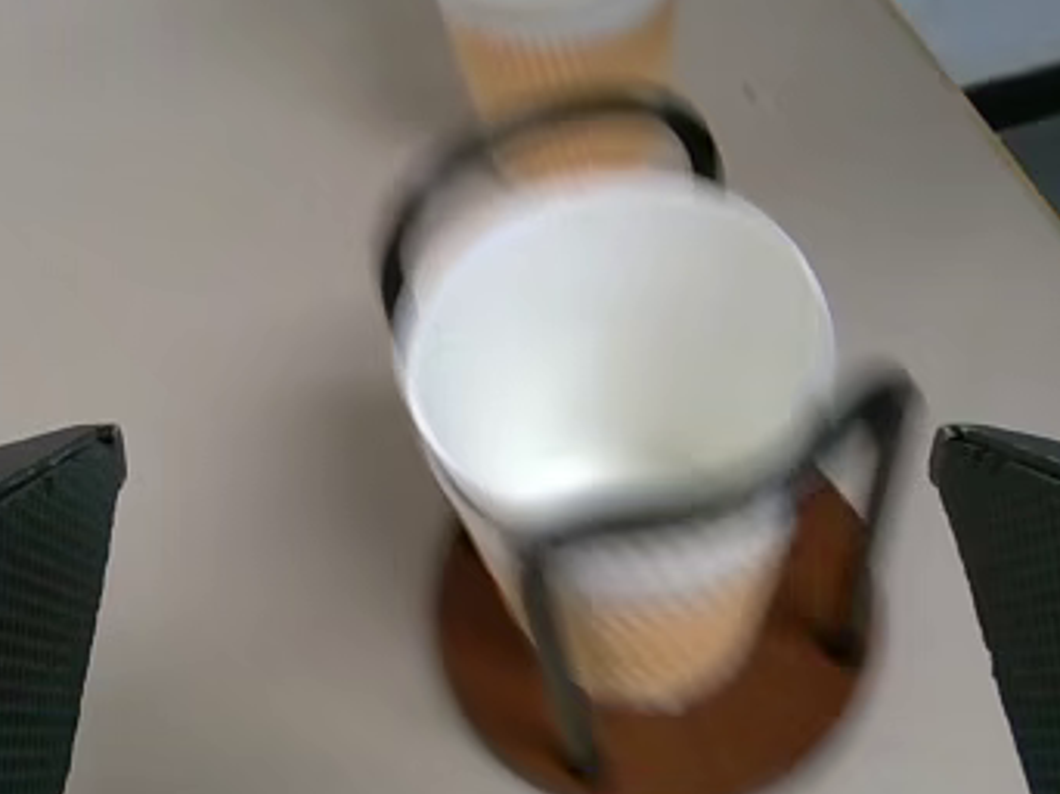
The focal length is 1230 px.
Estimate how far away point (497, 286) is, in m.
0.231
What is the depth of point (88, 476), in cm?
9.5
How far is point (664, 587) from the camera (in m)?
0.207
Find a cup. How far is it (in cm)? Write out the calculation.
Position in the image: (618, 336)
Edge pixels: (596, 700), (612, 176)
Apparent size = sqrt((612 - 596)^2 + (700 - 176)^2) = 524 px
Real size: about 10.8 cm
Depth = focal length * real size / apparent size = 1230 * 10.8 / 524 = 25.4 cm
